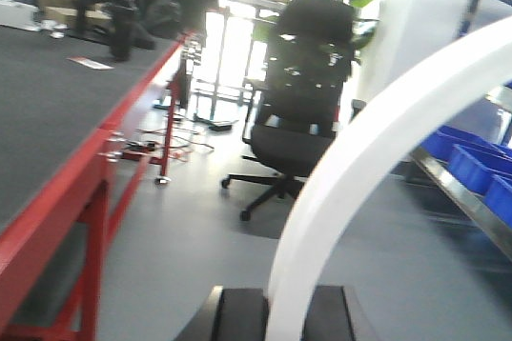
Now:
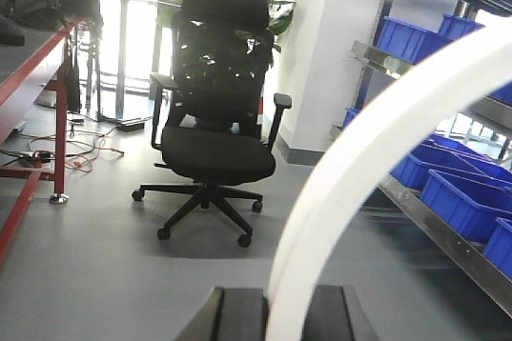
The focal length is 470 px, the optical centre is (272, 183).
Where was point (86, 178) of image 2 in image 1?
[183, 166]
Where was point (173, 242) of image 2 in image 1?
[252, 223]
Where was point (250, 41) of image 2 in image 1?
[333, 55]
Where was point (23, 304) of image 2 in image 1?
[133, 255]
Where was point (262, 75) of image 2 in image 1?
[341, 85]
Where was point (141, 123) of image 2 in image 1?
[229, 125]
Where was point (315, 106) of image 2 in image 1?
hidden
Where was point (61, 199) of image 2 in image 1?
[163, 181]
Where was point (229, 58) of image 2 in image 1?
[313, 69]
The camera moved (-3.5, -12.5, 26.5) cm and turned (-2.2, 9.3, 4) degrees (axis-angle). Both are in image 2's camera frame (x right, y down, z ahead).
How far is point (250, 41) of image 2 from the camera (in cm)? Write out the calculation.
In image 1: (333, 55)
Lens distortion: small
Corrected for the turn = (333, 55) rotated by (2.2, -9.3, -4) degrees = (247, 35)
Parallax in y = 35 - 41 = -6 px, too small to triangulate
Estimated depth ≈ 225.5 cm
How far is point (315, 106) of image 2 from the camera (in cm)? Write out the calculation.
In image 1: hidden, so can't triangulate
Estimated depth ≈ 295.6 cm
